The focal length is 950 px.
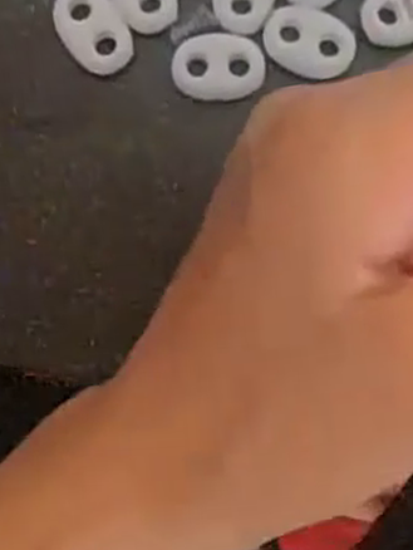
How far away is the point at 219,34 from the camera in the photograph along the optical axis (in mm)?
240

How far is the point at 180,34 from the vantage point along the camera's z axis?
241 mm

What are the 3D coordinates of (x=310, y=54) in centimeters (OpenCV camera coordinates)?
(2.5, -5.3, 24.0)

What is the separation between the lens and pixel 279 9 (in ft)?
0.789

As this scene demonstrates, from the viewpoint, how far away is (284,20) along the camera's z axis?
0.790 feet

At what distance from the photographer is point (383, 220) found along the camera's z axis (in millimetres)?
157

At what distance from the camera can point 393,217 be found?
0.516 ft

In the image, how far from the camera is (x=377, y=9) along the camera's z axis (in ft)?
0.791

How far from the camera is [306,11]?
0.241 m

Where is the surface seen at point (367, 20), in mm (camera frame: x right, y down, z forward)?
(39, -61, 241)

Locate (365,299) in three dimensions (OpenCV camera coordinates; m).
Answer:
(0.026, 0.004, 0.156)

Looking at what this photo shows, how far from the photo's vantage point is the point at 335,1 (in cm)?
24.2
